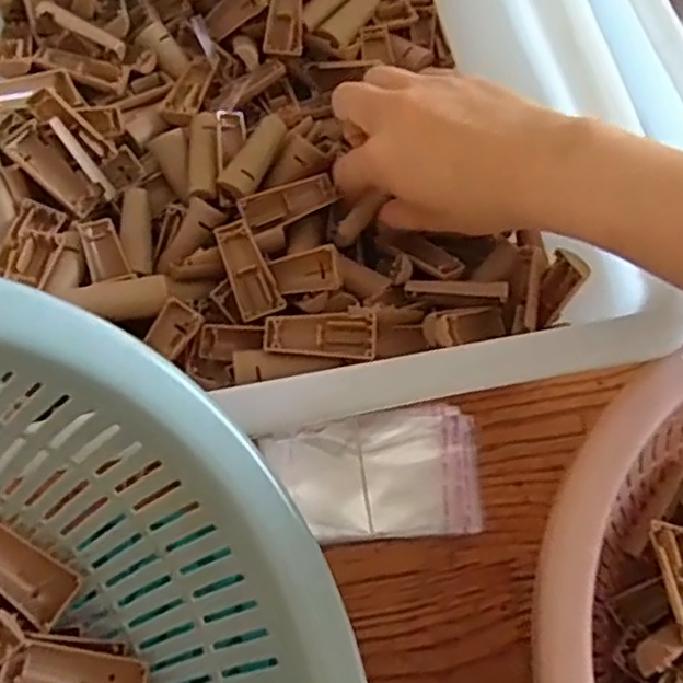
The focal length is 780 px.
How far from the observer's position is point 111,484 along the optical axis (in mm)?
289

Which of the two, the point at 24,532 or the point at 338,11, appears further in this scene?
the point at 338,11

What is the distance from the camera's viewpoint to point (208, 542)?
0.942 feet

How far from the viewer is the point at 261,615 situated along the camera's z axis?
0.926ft

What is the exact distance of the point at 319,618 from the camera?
10.90 inches

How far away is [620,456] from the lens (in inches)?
12.26

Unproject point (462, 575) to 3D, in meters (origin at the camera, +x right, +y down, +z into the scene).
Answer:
(0.059, 0.114, 0.403)

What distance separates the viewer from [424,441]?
1.369 feet

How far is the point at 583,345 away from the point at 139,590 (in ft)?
0.647

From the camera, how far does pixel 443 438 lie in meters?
0.418

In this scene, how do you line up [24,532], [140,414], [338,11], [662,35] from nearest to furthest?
[140,414]
[24,532]
[662,35]
[338,11]

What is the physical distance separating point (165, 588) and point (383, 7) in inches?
13.88

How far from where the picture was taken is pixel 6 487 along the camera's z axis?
0.288 metres

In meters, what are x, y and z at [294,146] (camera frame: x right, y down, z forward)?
(-0.025, -0.106, 0.413)

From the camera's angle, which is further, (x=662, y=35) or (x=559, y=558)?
(x=662, y=35)

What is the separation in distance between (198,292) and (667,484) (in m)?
0.243

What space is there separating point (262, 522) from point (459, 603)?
161 mm

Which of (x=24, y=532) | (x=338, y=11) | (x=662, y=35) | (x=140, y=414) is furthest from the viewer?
(x=338, y=11)

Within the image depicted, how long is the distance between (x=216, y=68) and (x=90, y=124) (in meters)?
0.083

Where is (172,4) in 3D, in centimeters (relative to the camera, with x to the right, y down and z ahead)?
(-10.2, -20.2, 45.1)

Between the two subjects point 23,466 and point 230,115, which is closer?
point 23,466

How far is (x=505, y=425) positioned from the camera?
0.427 metres

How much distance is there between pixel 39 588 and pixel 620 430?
22.9 centimetres
